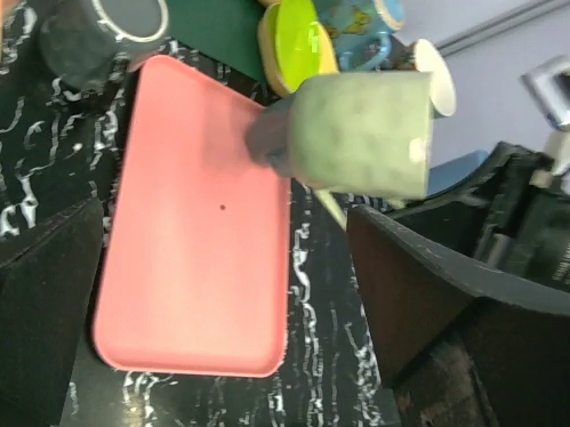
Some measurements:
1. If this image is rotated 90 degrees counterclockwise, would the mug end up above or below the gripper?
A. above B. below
A
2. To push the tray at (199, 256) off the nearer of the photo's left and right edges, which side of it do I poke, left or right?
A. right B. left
A
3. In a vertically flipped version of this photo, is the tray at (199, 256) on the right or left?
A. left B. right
A
